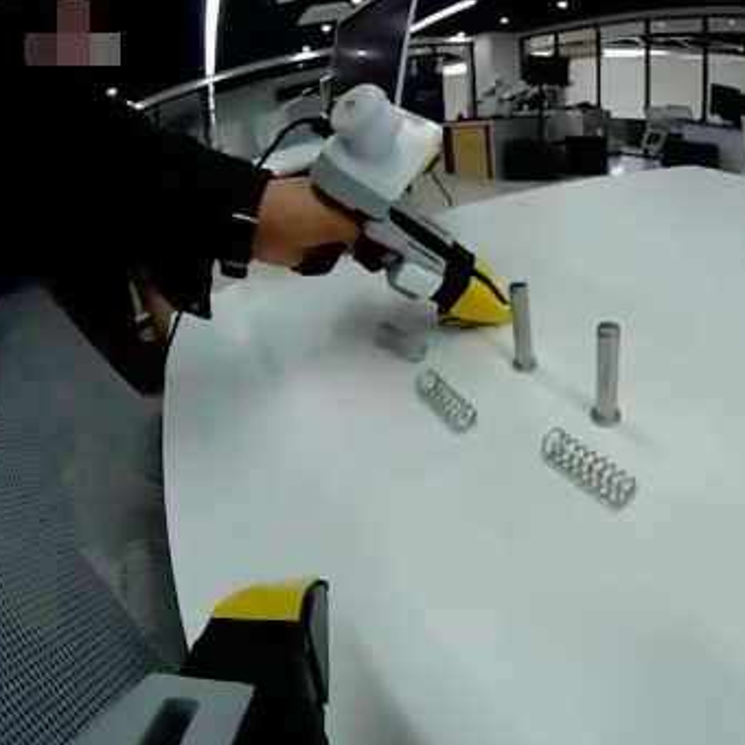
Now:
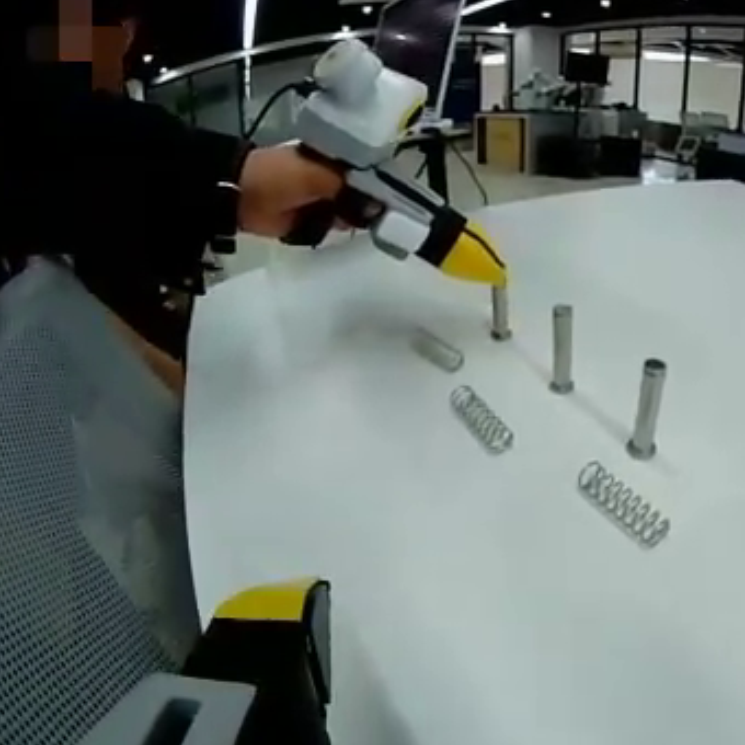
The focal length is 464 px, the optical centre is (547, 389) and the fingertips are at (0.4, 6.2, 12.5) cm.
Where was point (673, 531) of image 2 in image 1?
[641, 491]
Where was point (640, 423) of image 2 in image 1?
[602, 389]
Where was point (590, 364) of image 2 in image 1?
[553, 342]
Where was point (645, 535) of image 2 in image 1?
[612, 497]
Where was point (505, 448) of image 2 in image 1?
[469, 426]
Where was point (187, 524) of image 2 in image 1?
[167, 526]
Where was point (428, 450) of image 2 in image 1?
[395, 434]
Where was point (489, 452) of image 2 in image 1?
[454, 431]
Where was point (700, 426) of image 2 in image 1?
[669, 394]
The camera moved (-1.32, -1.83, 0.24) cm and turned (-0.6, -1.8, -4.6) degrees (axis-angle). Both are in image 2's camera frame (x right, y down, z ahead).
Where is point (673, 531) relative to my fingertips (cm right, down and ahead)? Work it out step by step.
In image 1: (641, 491)
Lens distortion: too large to triangulate
Depth by eye ≈ 21.3 cm
Right of the camera ≈ 6.2 cm
Down from the camera ≈ 6.9 cm
Offset = (right, down, depth) - fingertips = (6.2, 6.9, 21.3) - (0.4, 6.2, 12.5) = (5.8, 0.7, 8.8) cm
Between the fingers? no
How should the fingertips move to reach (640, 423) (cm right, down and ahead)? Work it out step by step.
In image 1: (602, 389)
Lens distortion: small
Corrected for the turn = (602, 389) rotated by (0.6, 1.8, 4.6) degrees = (617, 389)
Disparity in y = 389 - 423 = -34 px
Pixels from centre = 389 - 389 = 0 px
Depth = (focal length · move down - pixels from centre · move ahead) / disparity = (464 · (-1.83) - 0 · 0.24) / (-34) = (-849.12 - 0) / (-34) = -849.12 / (-34) = 25.0 cm
Right of the camera = (x - centre x) · depth / focal length = (640 - 547) · 25.0 / 464 = 5.0 cm
Down from the camera = (y - centre y) · depth / focal length = (423 - 389) · 25.0 / 464 = 1.8 cm
Offset = (right, down, depth) - fingertips = (5.0, 1.8, 25.0) - (0.4, 6.2, 12.5) = (4.6, -4.4, 12.5) cm
Between the fingers? no
